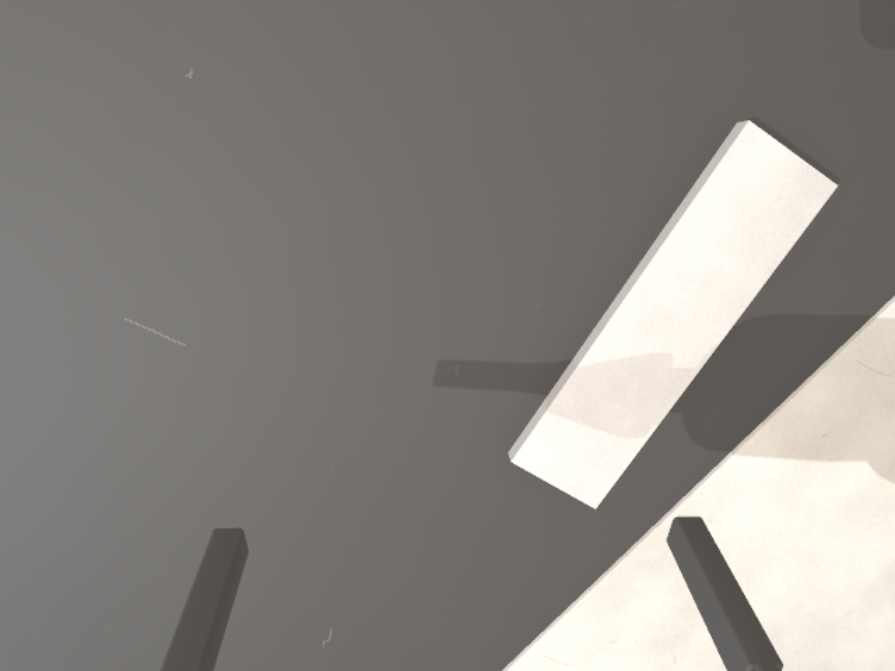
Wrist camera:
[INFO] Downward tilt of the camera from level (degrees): 75 degrees
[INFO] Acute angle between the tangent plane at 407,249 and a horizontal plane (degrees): 0 degrees
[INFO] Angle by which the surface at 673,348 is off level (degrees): 0 degrees
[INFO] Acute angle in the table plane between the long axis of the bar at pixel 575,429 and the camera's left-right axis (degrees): 58 degrees
